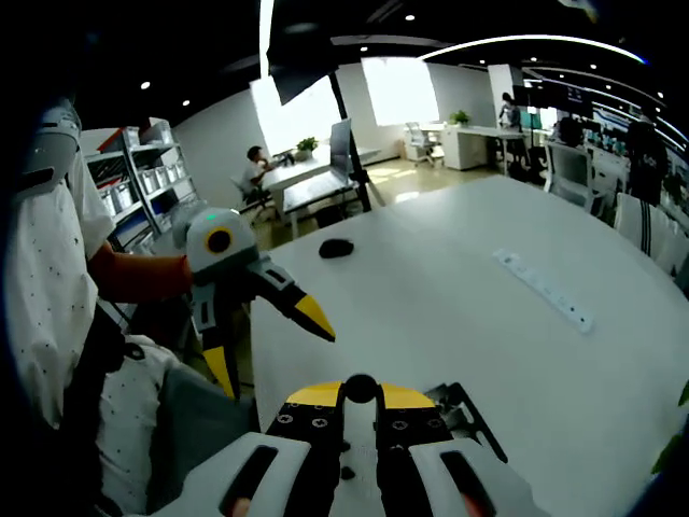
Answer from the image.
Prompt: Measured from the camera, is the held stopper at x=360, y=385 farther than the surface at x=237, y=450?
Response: Yep.

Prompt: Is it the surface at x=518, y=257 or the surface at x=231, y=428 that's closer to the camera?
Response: The surface at x=231, y=428.

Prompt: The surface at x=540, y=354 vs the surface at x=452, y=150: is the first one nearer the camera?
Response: Yep.

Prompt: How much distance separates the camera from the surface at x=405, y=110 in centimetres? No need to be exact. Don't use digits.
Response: Three hundred seventy-seven centimetres.

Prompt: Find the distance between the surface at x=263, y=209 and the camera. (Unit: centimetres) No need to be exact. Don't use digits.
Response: Three hundred forty-seven centimetres.

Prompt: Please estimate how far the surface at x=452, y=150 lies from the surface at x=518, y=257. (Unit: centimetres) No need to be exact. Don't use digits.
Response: Three hundred fifty-three centimetres.

